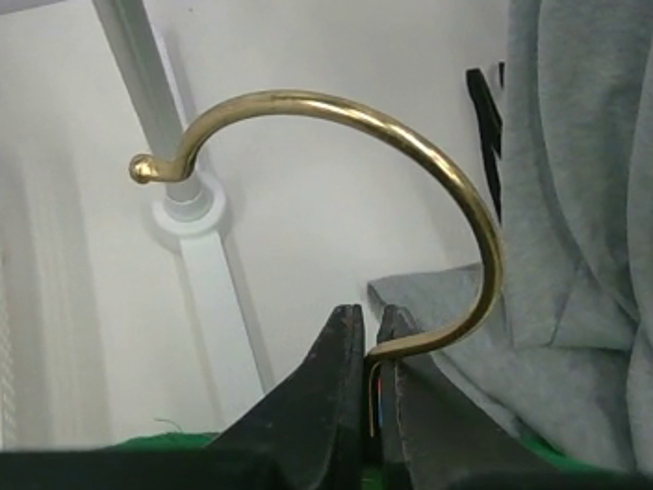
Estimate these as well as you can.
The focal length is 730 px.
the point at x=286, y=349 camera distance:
51.4 centimetres
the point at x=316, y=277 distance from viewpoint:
53.8 centimetres
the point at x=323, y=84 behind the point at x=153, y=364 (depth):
10.7 centimetres
